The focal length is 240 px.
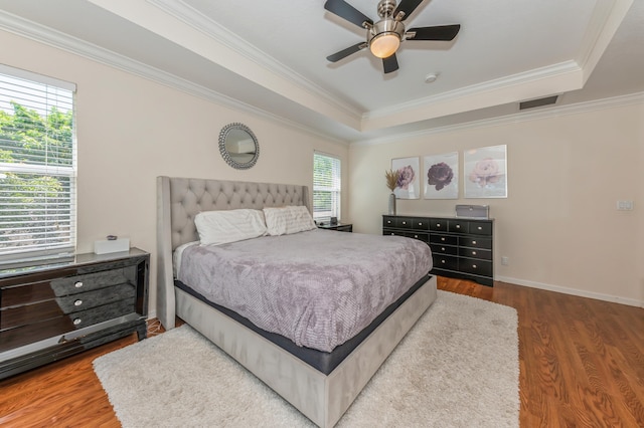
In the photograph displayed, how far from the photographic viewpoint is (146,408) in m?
1.46

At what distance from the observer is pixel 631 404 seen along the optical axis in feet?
4.94

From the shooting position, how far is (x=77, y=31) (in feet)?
6.42

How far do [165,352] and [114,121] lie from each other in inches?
85.6

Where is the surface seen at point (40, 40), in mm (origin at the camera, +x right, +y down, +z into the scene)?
(-2258, -1394, 1952)

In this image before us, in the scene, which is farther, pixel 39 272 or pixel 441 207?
pixel 441 207

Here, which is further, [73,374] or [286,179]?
[286,179]

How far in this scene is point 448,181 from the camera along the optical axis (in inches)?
166

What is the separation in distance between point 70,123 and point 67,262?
1226 millimetres

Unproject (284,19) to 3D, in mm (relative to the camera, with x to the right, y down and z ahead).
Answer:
(-339, -1749, 2184)

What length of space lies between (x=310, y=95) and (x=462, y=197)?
2963 millimetres

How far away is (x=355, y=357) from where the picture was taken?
1.46 m

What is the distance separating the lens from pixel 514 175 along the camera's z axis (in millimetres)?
3684

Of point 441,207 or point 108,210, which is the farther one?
point 441,207

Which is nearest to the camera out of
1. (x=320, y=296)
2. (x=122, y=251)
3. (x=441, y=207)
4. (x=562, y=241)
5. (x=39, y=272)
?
(x=320, y=296)

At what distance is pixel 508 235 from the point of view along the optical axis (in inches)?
148

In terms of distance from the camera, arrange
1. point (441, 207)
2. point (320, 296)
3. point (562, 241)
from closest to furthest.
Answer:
1. point (320, 296)
2. point (562, 241)
3. point (441, 207)

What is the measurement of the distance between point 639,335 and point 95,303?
4.78m

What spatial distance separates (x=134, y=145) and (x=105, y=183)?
0.46 meters

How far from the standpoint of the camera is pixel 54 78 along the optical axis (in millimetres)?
2020

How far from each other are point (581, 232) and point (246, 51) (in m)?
4.76

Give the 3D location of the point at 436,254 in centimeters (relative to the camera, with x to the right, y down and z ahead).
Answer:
(188, 67, 400)

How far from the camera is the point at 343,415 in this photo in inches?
56.1
